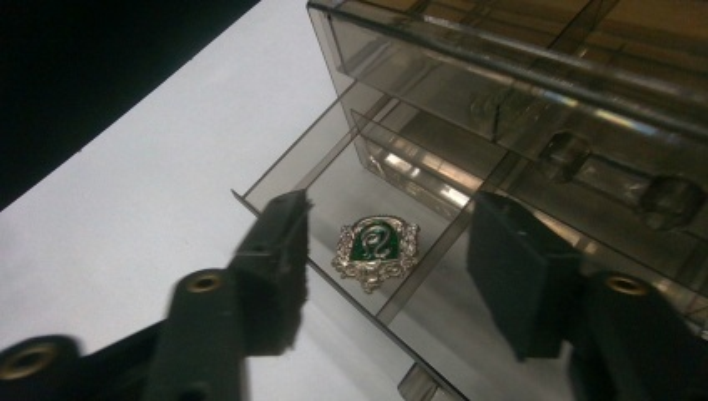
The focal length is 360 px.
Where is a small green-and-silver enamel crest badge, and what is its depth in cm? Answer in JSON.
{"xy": [376, 246], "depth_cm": 14.8}
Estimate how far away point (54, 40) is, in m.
0.312
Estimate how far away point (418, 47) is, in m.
0.113
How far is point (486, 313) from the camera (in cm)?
16.3
